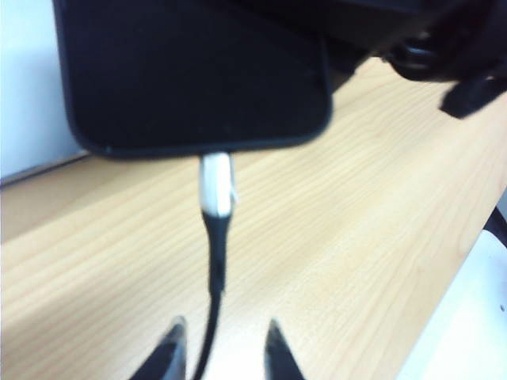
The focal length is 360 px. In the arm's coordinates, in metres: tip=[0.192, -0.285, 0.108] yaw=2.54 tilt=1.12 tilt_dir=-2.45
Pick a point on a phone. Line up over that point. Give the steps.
Phone: at (194, 71)
Where the gripper would land: (146, 361)
Gap right in the image: about -0.023 m (as if seen from straight overhead; perspective puts the point's pixel right of the landing spot)
Gap up in the image: about 0.070 m
Image right, in the arm's axes = (cos(yaw), sin(yaw)) = (cos(2.54), sin(2.54)) = (-0.824, 0.566)
Image up, in the arm's axes = (-sin(yaw), cos(yaw)) = (-0.566, -0.824)
Move = gap right * image right + gap up * image up = -0.023 * (-0.824, 0.566) + 0.070 * (-0.566, -0.824) = (-0.021, -0.071) m
Goal = tip + move = (0.192, -0.285) + (-0.021, -0.071) = (0.171, -0.356) m
Distance to move = sqrt((-0.021)^2 + (-0.071)^2) = 0.074 m
Already lined up (within 0.02 m)? 0.074 >= 0.02, so no
